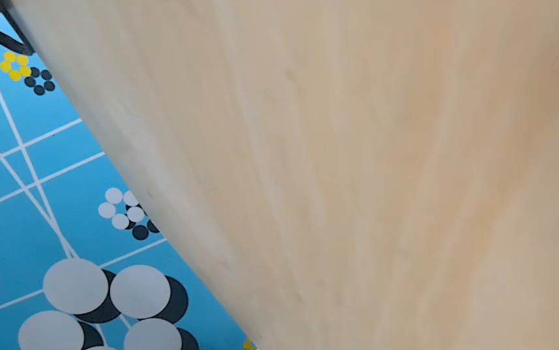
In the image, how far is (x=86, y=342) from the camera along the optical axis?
2.291ft

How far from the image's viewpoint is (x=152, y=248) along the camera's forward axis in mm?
674

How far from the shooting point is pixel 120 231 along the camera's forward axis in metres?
0.670

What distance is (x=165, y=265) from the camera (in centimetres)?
67.6

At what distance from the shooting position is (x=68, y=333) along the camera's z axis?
69.6cm

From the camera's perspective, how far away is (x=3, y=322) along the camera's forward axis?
27.45 inches

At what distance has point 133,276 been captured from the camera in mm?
681

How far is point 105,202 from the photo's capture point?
0.666 m

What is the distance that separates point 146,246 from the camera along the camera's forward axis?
2.208 feet
